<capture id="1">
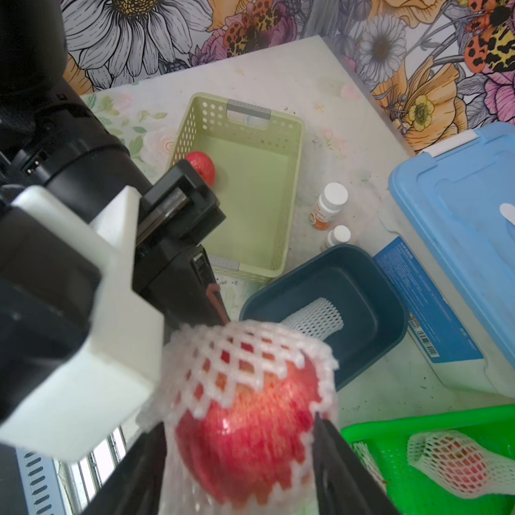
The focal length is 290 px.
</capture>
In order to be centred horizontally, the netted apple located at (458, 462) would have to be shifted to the left.
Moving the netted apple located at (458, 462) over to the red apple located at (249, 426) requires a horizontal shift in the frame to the left.
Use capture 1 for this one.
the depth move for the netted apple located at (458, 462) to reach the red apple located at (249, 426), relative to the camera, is closer
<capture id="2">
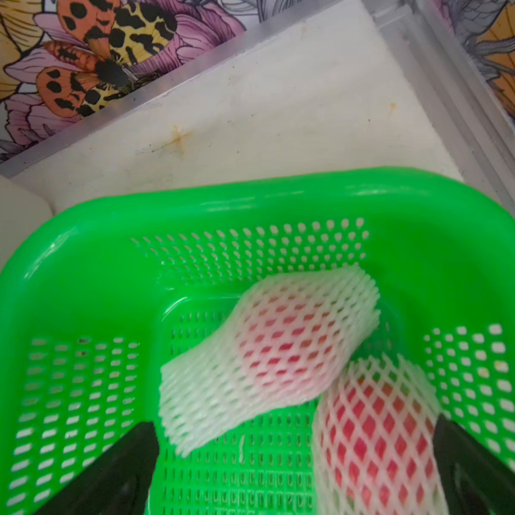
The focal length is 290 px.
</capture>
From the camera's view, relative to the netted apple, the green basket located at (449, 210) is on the right.
